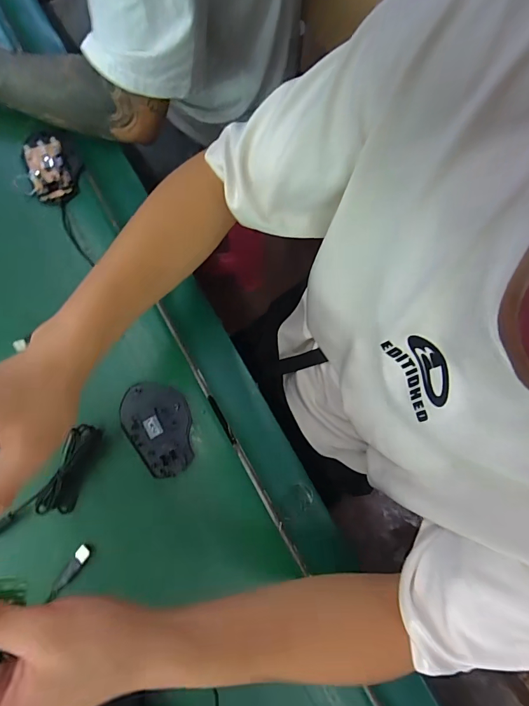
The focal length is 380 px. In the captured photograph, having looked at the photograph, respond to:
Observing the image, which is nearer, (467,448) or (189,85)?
(467,448)

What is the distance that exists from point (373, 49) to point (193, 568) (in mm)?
494

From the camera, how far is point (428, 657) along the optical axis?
0.301m

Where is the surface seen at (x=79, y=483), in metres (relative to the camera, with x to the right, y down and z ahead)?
(-0.208, 0.147, 0.429)

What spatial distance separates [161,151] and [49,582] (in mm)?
710

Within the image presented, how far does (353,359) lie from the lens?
1.487ft

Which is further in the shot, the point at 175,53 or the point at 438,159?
the point at 175,53

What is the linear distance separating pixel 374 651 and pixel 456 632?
0.071 meters

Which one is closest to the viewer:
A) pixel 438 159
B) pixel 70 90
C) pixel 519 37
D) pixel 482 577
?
pixel 519 37

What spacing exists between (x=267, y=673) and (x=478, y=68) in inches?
15.74

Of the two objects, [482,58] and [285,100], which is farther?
[285,100]

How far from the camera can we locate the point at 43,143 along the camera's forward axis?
1.659ft

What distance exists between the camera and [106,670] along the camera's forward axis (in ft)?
0.717

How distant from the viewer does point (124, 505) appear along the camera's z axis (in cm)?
43.8

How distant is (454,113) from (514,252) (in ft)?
0.272

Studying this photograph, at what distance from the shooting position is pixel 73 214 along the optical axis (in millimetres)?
496

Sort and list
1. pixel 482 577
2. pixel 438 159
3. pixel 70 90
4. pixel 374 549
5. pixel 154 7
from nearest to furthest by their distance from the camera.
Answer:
pixel 438 159 < pixel 482 577 < pixel 154 7 < pixel 70 90 < pixel 374 549

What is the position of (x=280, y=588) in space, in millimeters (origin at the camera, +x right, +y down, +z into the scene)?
(14, 197, 321)

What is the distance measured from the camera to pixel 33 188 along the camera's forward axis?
0.498m

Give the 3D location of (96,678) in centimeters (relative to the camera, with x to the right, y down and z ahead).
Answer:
(-9.5, 18.5, 21.7)

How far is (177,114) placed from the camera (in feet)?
2.202

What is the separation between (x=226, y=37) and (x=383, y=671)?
0.758m

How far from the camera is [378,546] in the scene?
1.064 meters
